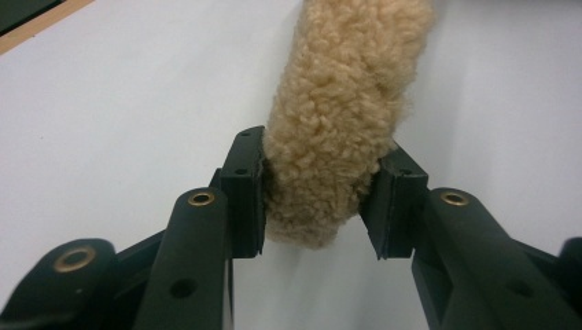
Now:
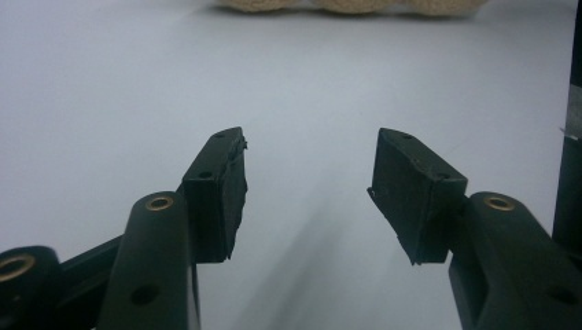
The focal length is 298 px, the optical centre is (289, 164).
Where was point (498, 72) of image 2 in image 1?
[508, 118]
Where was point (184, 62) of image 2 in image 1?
[134, 200]
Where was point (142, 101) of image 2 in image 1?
hidden
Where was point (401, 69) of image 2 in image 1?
hidden
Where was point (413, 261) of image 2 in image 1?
on the gripper
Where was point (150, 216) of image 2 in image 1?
on the gripper
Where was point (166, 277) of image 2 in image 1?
on the gripper
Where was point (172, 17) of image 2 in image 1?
[117, 133]
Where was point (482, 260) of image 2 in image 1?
on the gripper
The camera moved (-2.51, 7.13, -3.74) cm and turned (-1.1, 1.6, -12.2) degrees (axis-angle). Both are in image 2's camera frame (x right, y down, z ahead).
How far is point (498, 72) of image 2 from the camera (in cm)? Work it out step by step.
Match in image 1: (508, 118)
Lens distortion: small
With the camera's turn undone = (508, 118) rotated by (1.1, -1.6, 12.2) degrees = (501, 159)
Parallax in y = 159 - 72 = 87 px
Pixels from centre = 159 - 164 = -5 px
Depth = (focal length × move down - pixels from centre × move ahead) / parallax = (298 × 7.13 - (-5) × (-3.74)) / 87 = (2124.74 - 18.7) / 87 = 2106.04 / 87 = 24.2 cm
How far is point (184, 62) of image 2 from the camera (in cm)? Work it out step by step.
Match in image 1: (134, 200)
Lens distortion: small
With the camera's turn undone = (134, 200) rotated by (1.1, -1.6, 12.2) degrees = (120, 160)
Parallax in y = 160 - 62 = 98 px
Pixels from centre = 160 - 164 = -4 px
Depth = (focal length × move down - pixels from centre × move ahead) / parallax = (298 × 7.13 - (-4) × (-3.74)) / 98 = (2124.74 - 14.96) / 98 = 2109.78 / 98 = 21.5 cm
